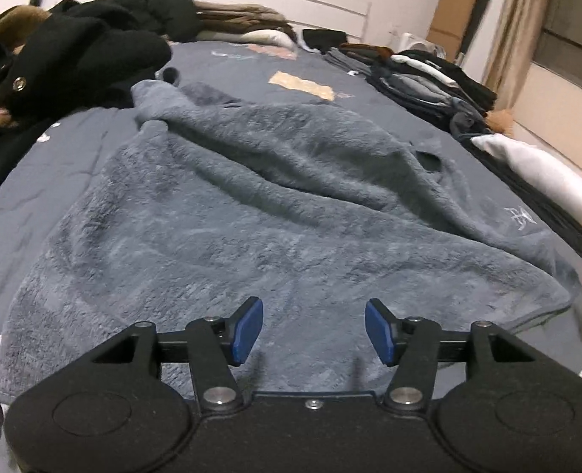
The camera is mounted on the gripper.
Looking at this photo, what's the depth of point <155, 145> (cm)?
about 31.8 cm

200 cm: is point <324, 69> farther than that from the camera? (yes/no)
no

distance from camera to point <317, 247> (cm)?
about 29.1 cm

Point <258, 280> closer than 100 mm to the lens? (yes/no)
no

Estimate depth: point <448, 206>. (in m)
about 0.323 m

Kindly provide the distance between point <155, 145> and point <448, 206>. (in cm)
about 33.6 cm

